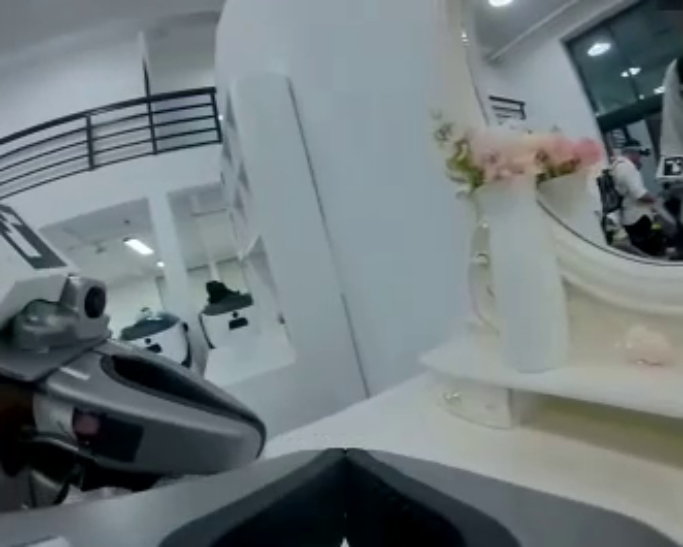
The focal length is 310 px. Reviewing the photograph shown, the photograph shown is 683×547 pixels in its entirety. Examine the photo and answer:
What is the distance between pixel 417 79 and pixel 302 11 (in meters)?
0.689

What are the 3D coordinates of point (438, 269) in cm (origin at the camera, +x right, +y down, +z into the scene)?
(20.8, -1.0, 65.3)

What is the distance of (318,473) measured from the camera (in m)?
0.082

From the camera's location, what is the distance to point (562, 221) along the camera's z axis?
0.380 meters

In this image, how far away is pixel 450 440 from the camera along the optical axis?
391 millimetres

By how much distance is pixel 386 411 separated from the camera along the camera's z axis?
1.753ft

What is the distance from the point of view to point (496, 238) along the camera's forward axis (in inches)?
14.36

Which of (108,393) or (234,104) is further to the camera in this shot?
(234,104)

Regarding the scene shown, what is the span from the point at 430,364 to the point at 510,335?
0.532 feet

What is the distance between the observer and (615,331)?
1.000 feet

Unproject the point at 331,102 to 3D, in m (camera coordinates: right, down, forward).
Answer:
(-0.032, -0.526, 0.897)

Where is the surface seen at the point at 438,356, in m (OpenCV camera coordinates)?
(0.165, 0.140, 0.506)

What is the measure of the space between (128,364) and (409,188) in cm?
63.8

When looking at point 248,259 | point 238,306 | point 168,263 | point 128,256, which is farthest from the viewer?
point 128,256

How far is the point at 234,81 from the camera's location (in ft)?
3.529

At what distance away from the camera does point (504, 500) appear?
61mm

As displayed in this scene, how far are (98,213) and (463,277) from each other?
3650 millimetres

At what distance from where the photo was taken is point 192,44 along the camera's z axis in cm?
348.0

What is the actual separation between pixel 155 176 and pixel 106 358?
356.1cm

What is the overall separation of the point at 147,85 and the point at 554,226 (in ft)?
14.544

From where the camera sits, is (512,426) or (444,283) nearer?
(512,426)

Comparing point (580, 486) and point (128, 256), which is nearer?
point (580, 486)

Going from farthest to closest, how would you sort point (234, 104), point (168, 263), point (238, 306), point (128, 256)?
1. point (128, 256)
2. point (168, 263)
3. point (238, 306)
4. point (234, 104)
